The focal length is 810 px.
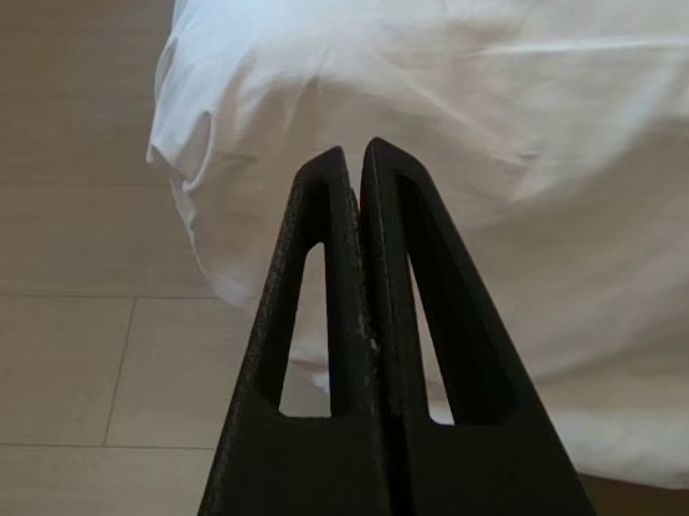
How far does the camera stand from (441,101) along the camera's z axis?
38.0 cm

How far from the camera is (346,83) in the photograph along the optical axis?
37.2 centimetres

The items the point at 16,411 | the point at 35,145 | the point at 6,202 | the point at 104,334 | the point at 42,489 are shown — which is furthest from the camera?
the point at 35,145

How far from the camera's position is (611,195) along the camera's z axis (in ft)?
1.327

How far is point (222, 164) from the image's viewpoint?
39.3 centimetres

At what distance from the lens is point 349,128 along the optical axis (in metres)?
0.384

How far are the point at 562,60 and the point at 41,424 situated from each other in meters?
0.682

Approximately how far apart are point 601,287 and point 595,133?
0.092m

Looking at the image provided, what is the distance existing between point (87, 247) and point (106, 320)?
120 mm

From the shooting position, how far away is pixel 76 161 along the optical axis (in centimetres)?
110.0

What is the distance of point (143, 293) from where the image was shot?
3.138 ft

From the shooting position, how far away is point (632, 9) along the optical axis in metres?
0.381

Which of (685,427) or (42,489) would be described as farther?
(42,489)

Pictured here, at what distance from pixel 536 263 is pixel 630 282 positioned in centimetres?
5.0

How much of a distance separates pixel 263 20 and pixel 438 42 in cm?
8.4

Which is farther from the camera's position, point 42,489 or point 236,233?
point 42,489

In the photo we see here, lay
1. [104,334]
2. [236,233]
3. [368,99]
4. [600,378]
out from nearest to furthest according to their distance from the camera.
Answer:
[368,99]
[236,233]
[600,378]
[104,334]

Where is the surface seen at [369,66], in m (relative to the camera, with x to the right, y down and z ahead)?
(0.011, -0.089, 0.372)

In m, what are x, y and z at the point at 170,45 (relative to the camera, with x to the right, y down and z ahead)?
(-0.092, -0.113, 0.414)

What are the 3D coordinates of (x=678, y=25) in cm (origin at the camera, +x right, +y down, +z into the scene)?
(15.4, -10.8, 37.8)

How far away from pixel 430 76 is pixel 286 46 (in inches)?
2.72

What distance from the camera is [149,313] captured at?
0.938 m

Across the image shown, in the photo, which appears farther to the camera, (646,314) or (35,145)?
(35,145)
